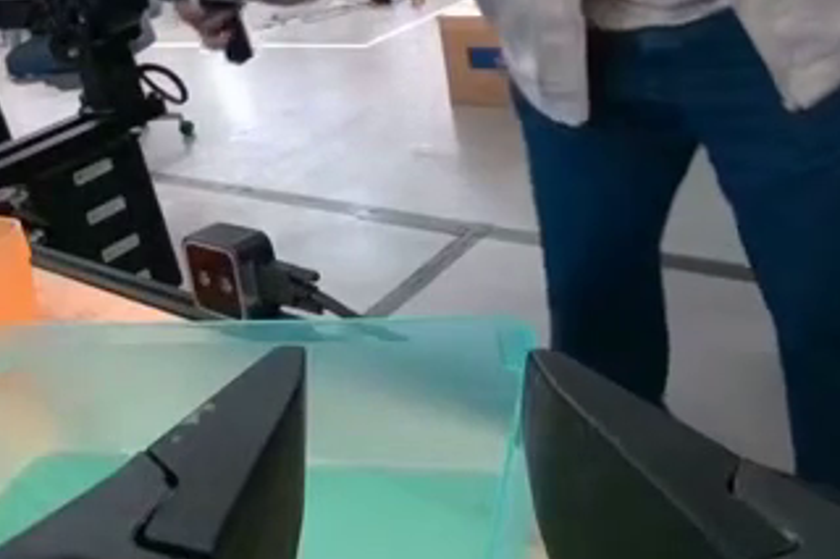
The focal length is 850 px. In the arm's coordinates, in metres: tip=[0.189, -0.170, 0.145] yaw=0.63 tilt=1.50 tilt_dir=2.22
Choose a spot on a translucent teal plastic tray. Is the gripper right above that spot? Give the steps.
Translucent teal plastic tray: at (45, 397)
Going straight down, the gripper lands: below the image
Offset right in the image ≈ -0.187 m
Offset up in the image ≈ 0.241 m
Image right, in the arm's axes = (cos(yaw), sin(yaw)) = (cos(0.63), sin(0.63)) = (0.808, 0.589)
Image up, in the arm's axes = (-sin(yaw), cos(yaw)) = (-0.589, 0.808)
Move = offset right × image right + offset up × image up = -0.187 × (0.808, 0.589) + 0.241 × (-0.589, 0.808) = (-0.293, 0.085) m
Goal = tip + move = (0.189, -0.170) + (-0.293, 0.085) = (-0.104, -0.085) m
Distance to move = √((-0.293)² + 0.085²) = 0.305 m
Lined up (within 0.02 m)? 0.305 ≥ 0.02, so no
